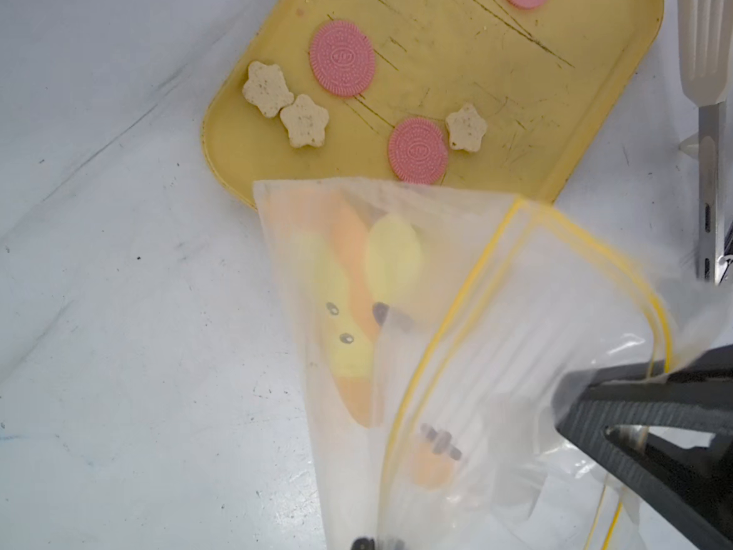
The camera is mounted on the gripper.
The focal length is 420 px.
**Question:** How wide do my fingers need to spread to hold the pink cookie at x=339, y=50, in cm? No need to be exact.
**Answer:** That'd be about 4 centimetres.

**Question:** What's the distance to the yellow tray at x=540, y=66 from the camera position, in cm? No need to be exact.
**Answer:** Somewhere near 31 centimetres.

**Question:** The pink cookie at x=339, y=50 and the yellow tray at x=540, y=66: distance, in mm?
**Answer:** Around 148 millimetres, point to point.

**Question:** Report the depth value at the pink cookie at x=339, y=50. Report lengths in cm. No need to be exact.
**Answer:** It's roughly 27 centimetres from the lens.

